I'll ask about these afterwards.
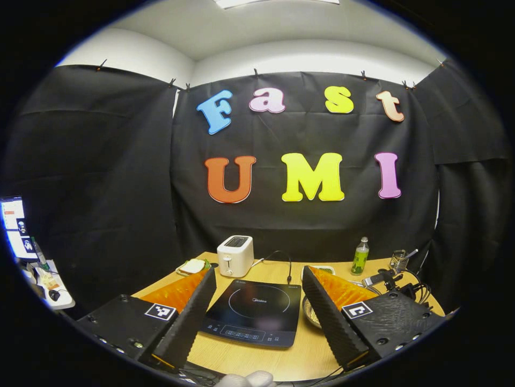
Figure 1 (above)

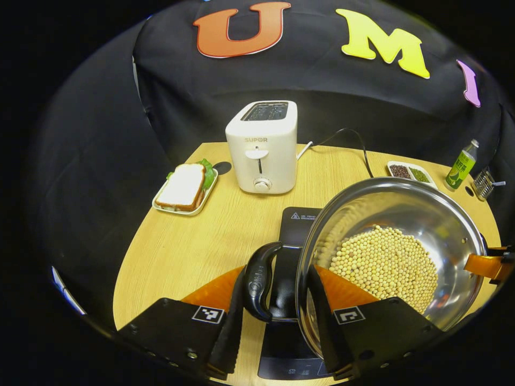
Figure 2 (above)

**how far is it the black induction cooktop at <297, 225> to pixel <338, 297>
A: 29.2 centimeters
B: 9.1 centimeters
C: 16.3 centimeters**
C

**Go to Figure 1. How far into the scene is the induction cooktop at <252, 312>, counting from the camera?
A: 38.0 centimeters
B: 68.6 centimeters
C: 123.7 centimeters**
A

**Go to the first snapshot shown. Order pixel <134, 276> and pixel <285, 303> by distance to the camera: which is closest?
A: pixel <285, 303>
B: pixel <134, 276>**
A

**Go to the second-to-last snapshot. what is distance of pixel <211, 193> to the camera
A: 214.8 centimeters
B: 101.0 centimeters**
B

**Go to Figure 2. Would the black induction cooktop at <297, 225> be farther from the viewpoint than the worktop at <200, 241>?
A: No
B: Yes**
A

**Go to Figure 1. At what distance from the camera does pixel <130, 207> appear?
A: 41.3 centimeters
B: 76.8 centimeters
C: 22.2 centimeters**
B

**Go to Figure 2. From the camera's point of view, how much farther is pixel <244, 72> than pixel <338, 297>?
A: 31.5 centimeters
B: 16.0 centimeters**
A

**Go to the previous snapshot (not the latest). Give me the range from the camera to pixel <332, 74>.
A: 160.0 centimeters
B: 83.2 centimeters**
B

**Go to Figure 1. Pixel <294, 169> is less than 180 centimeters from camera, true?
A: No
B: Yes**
B

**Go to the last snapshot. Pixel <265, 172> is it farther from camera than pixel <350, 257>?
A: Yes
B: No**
A

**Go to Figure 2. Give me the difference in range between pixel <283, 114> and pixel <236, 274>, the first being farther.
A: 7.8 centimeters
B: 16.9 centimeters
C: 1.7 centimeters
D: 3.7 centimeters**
B

